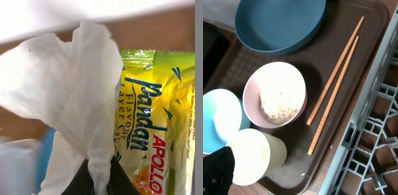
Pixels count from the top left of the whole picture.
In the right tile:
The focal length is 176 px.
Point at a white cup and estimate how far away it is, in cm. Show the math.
Position in the image: (257, 157)
Endpoints: (253, 129), (261, 177)
Span in pixels = sqrt((261 - 253)**2 + (177 - 129)**2) = 49 px
Actual span ~ 6.8 cm
Distance = focal length * actual span / span in pixels = 176 * 6.8 / 49 = 24.4 cm
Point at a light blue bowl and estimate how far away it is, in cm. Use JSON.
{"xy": [211, 119], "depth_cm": 36.9}
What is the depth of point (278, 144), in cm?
28.9
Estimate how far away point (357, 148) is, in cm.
28.1
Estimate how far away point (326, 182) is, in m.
0.199
